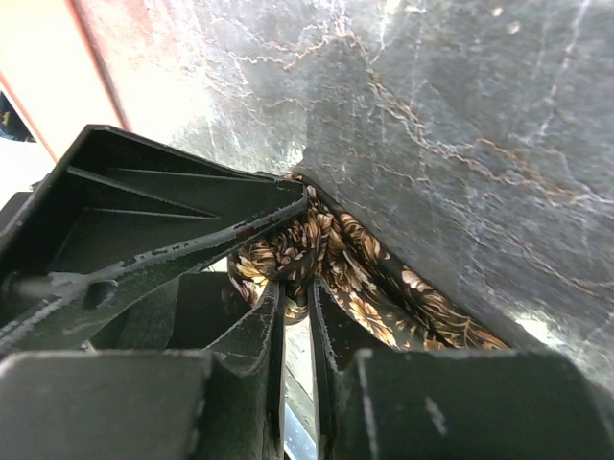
<question>What depth would a depth sensor at the camera report for the small coil @ column 288, row 254? Round it.</question>
<answer>14 cm</answer>
<question>I'm wondering how far the small coil @ column 288, row 254 is from point column 185, row 98. Round it.</question>
<answer>13 cm</answer>
<question>Which is nearest the camera out of point column 246, row 305 and point column 49, row 82?</question>
<answer>point column 246, row 305</answer>
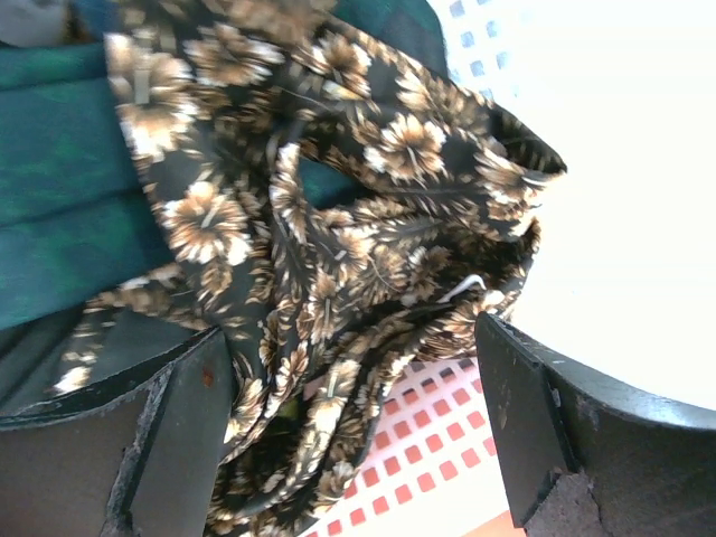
<question>What depth would a depth sensor at the camera report for point column 114, row 281? Round it.</question>
<answer>13 cm</answer>
<question>I'm wondering how far point column 261, row 163 is from point column 500, row 307. Round it.</question>
<answer>11 cm</answer>
<question>Which is nearest the camera out of point column 557, row 69 and point column 261, row 163?</question>
<answer>point column 261, row 163</answer>
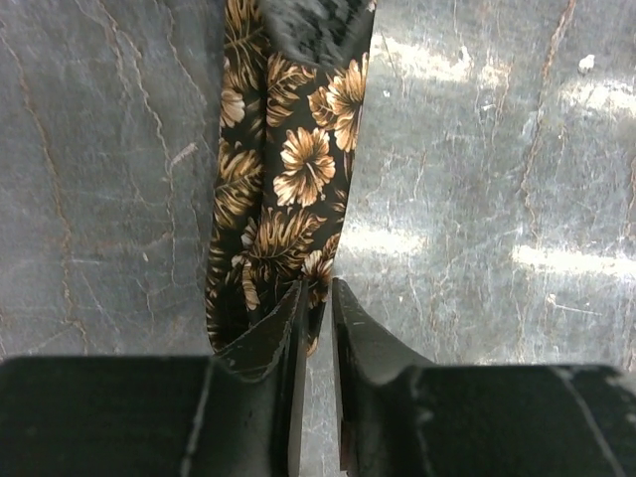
<question>What depth would a depth sensor at the camera report for point column 25, row 42? Round it.</question>
<answer>11 cm</answer>
<question>I'm wondering how far point column 543, row 256 is from point column 430, row 128. Round it.</question>
<answer>8 cm</answer>
<question>Which is nearest the camera out of point column 543, row 256 and point column 430, row 128?</question>
<answer>point column 430, row 128</answer>
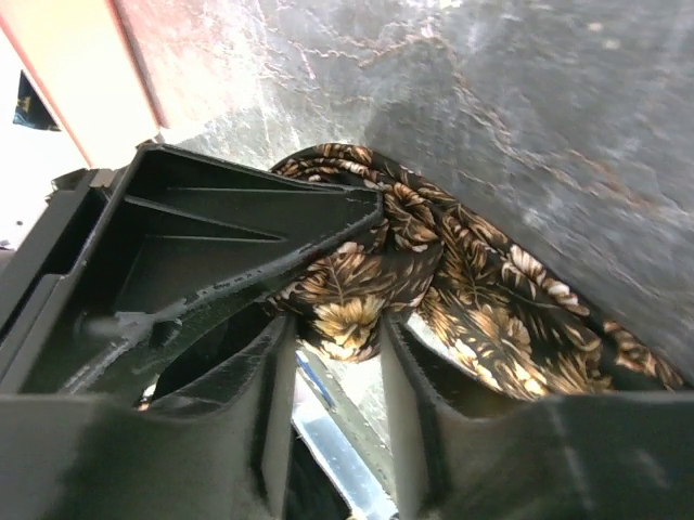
<question>What depth would a depth sensor at the camera report for the fabric @ column 510, row 325? Round it.</question>
<answer>12 cm</answer>
<question>I'm wondering how far the fabric @ column 510, row 325 is from point column 512, row 202. Round it.</question>
<answer>4 cm</answer>
<question>Which is nearest the camera out of point column 223, row 223 and point column 48, row 120?</question>
<answer>point column 223, row 223</answer>
